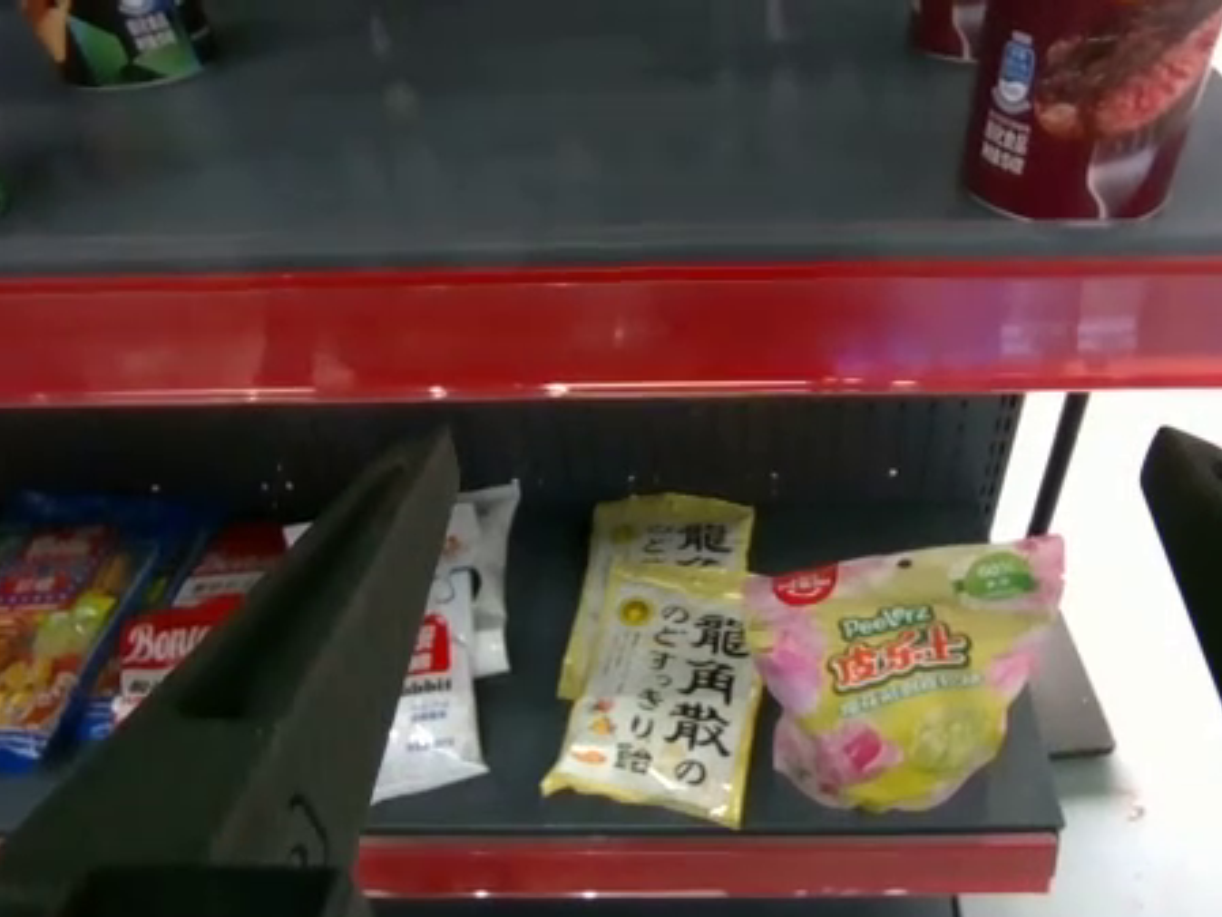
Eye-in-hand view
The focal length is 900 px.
Q1. To move the maroon can seen at 1095,66 onto the spot where the yellow bag seen at 659,730 is, which way and how far in camera left/right, up/down and forward/back? [cm]
A1. left 14.7; down 27.5; forward 36.8

Q2. So the gripper opens to 6 cm. Is the yellow bag seen at 659,730 narrow enough for it? Return a boolean.
A2. false

